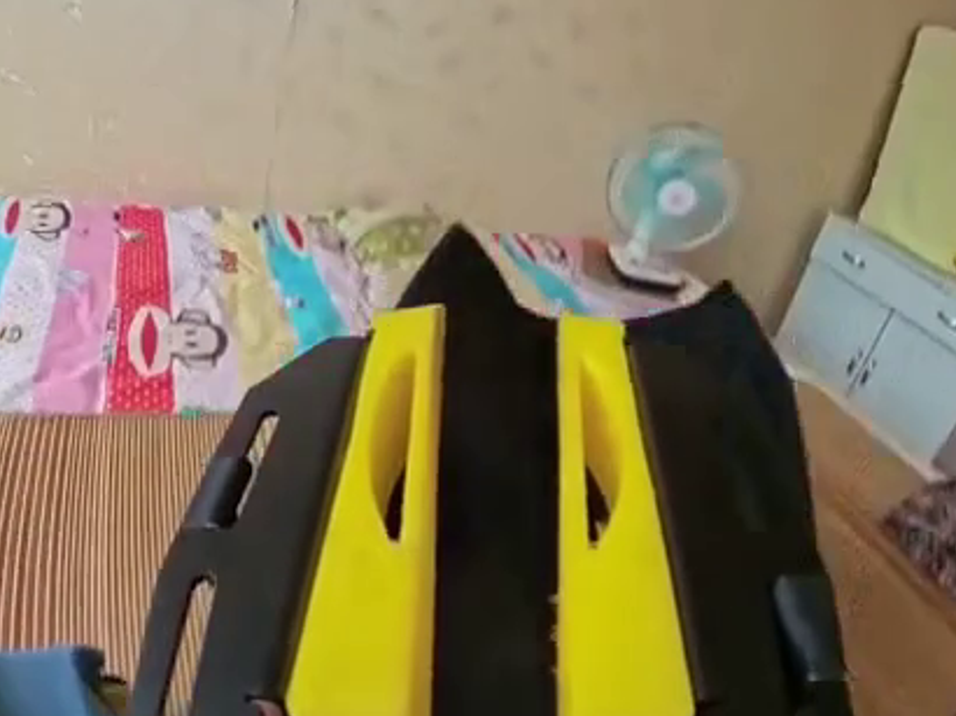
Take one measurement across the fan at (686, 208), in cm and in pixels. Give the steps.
Real size: about 35.2 cm
Endpoints: (609, 208), (735, 208)
Apparent size = 735 - 609 = 126 px
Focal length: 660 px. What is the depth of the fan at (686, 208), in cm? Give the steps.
Depth = focal length * real size / apparent size = 660 * 35.2 / 126 = 184.4 cm
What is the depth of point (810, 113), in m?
2.223
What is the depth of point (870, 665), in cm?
81.3
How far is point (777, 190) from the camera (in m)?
2.345
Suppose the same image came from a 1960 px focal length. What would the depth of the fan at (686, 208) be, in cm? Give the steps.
Depth = focal length * real size / apparent size = 1960 * 35.2 / 126 = 547.6 cm
